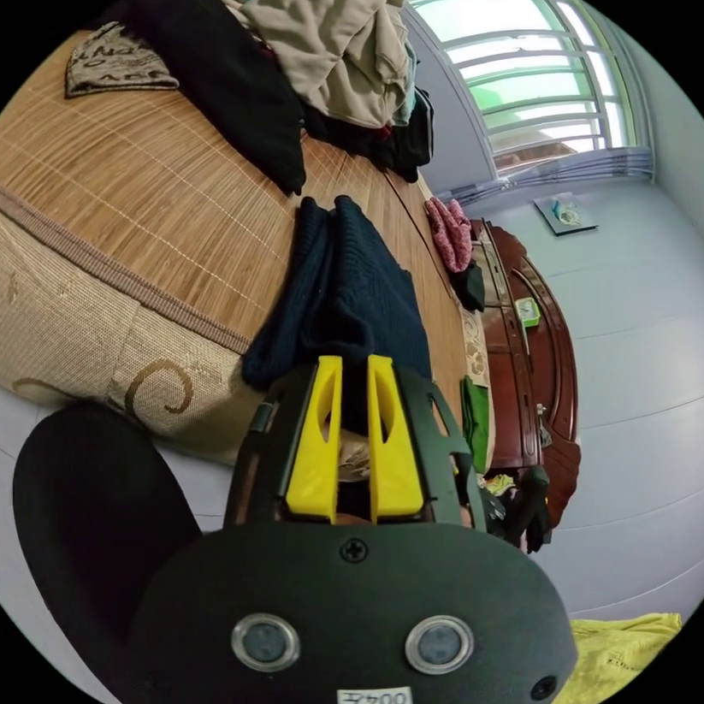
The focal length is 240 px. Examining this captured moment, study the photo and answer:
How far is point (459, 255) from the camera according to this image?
1.248 metres

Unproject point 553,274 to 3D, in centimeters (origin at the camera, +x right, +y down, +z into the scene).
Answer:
(175.7, -70.1, 162.3)

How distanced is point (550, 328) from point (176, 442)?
6.893 feet

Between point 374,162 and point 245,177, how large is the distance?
2.195 ft

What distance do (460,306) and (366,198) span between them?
3.742 ft

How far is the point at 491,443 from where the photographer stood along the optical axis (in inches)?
44.49

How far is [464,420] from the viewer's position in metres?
0.972

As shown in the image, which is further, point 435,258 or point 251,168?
point 435,258

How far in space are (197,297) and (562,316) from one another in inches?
85.14

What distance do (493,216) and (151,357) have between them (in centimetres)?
313.6

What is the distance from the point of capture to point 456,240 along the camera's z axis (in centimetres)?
118.7

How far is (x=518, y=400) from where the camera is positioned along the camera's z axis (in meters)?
1.260

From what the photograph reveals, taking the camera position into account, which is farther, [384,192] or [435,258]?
[435,258]

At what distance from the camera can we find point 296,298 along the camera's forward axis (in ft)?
0.816

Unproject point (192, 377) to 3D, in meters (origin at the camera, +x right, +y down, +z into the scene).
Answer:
(-0.134, 0.020, 0.176)

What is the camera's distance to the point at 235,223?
22.7cm

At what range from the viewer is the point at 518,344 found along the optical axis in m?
1.424

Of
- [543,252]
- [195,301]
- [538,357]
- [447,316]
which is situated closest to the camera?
[195,301]

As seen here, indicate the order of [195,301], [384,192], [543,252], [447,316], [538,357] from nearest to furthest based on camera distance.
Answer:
[195,301], [384,192], [447,316], [538,357], [543,252]

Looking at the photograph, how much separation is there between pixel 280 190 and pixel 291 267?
0.430 ft

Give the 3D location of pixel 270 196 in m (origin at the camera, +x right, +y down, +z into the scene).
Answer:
(-0.110, -0.212, 0.280)

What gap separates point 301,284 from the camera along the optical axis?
260mm
